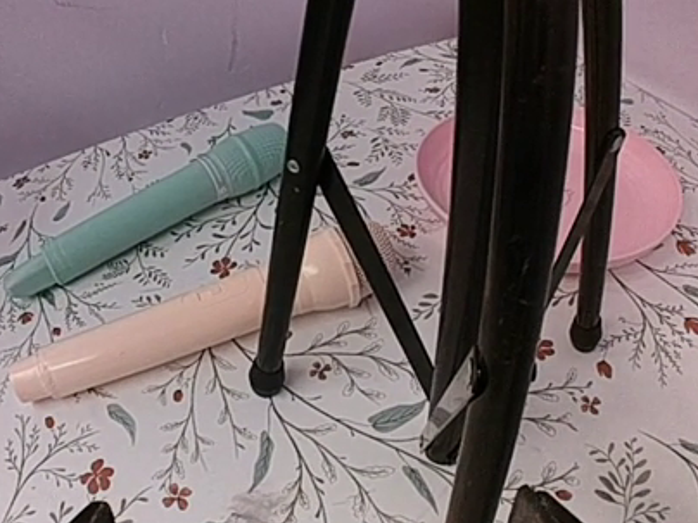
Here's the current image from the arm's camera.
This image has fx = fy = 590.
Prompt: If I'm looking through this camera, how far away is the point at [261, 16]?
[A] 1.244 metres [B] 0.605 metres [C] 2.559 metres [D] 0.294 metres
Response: B

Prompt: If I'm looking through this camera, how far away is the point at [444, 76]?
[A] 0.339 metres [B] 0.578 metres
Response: B

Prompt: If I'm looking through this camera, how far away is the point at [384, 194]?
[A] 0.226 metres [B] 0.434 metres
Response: B

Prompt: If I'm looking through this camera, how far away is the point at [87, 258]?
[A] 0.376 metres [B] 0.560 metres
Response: A

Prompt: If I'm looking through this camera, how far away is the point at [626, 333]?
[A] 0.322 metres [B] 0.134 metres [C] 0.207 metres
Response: A

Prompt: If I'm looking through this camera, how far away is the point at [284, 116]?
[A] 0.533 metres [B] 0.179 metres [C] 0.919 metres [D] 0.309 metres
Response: A

